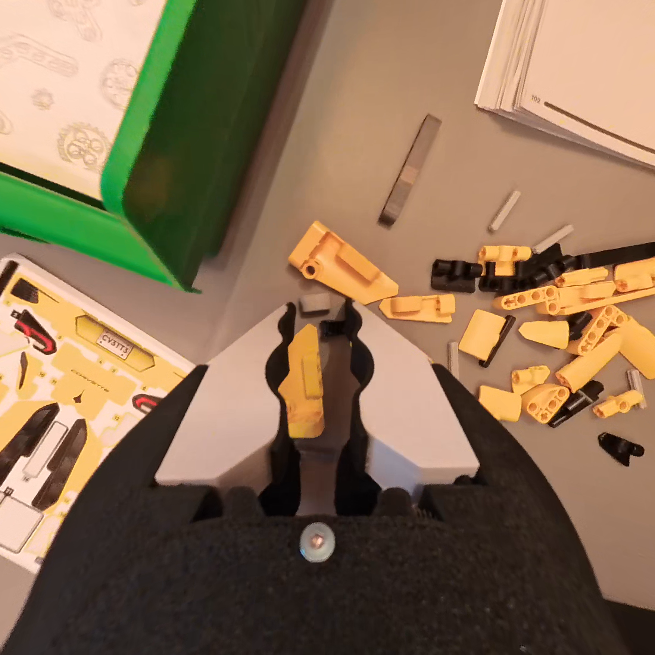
### Please determine how far apart point 650,530 and point 122,641 are. (Unit: mm) Just the number.
276

### Which of point 361,408 and point 152,353 is at the greater distance from the camera?
point 152,353

### Which has the larger depth value, point 650,530 or point 122,641?
point 650,530

### Estimate how far from the lens point 25,530 is. (Unit: mm) Just the number.
150

### What depth would a depth sensor at the camera report for point 537,215, in mm? Just the number.
166

